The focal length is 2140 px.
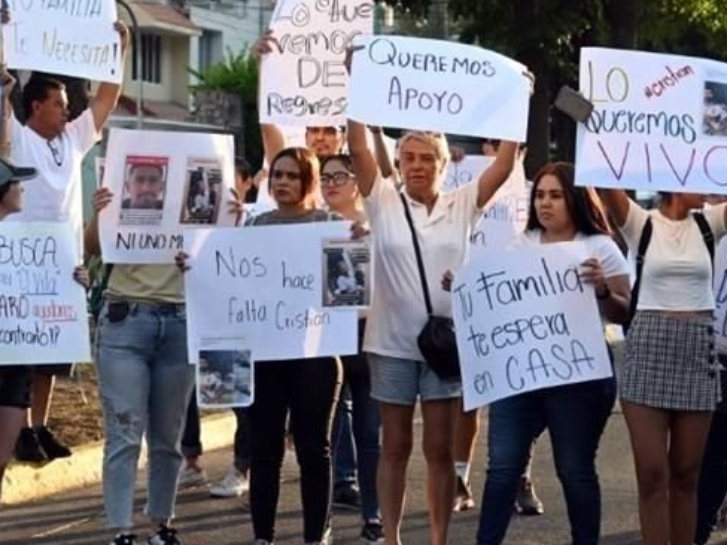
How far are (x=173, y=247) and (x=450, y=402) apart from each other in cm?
140

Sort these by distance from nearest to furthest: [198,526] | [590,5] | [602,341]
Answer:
[602,341], [198,526], [590,5]

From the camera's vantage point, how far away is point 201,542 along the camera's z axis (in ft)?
32.0

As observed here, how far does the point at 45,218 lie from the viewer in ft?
29.9

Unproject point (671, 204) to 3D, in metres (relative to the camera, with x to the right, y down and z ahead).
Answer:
(1.21, -0.27, 8.47)

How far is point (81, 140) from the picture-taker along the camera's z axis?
9.26 metres

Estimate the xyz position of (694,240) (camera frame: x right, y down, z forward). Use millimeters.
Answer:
(1292, -125, 8367)

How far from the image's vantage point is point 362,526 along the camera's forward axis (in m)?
9.80

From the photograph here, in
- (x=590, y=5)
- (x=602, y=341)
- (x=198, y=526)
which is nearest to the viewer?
(x=602, y=341)

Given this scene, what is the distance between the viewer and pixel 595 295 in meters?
8.54

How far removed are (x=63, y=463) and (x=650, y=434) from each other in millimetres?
4227

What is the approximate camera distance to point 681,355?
8223 millimetres

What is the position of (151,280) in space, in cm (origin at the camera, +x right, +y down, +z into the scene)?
(-91, 4, 915)

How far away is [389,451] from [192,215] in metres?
1.39

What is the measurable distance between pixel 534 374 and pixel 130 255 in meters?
1.86

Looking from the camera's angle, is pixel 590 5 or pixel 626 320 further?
pixel 590 5

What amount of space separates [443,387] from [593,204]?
0.96 metres

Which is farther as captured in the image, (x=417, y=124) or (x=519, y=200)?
(x=519, y=200)

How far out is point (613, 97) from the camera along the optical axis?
28.2ft

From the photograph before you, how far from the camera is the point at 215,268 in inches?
357

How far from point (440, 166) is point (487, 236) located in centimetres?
138

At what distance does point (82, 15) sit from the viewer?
31.4 feet

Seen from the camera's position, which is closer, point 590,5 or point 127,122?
point 590,5
